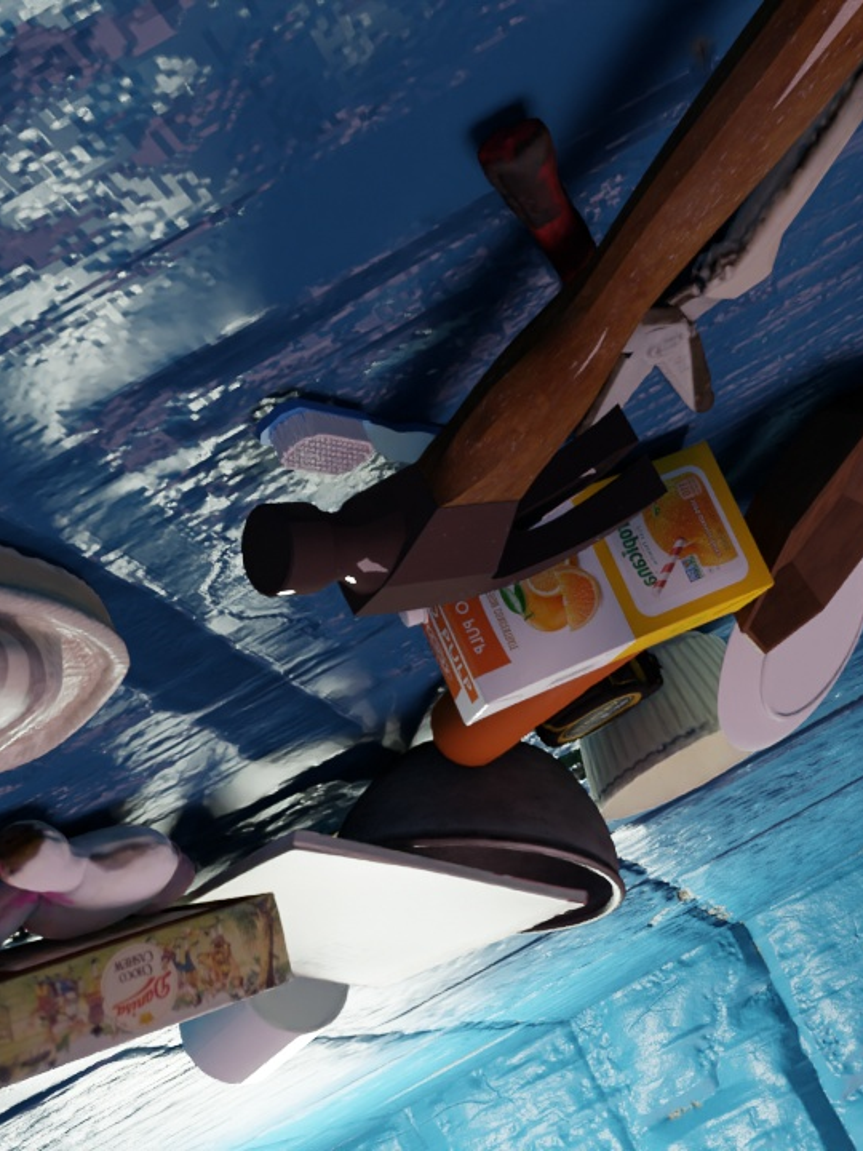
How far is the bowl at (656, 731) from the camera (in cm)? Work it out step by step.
Endpoints: (720, 638), (608, 821)
Real size ~ 11.4 cm
Apparent size = sqrt((720 - 608)**2 + (821 - 638)**2) = 215 px
Focal length ~ 1470 px
Depth = focal length * real size / apparent size = 1470 * 11.4 / 215 = 77.9 cm
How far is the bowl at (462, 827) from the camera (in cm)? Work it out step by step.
Endpoints: (376, 778), (622, 898)
Real size ~ 13.4 cm
Apparent size = sqrt((622 - 376)**2 + (898 - 778)**2) = 274 px
Depth = focal length * real size / apparent size = 1470 * 13.4 / 274 = 71.9 cm
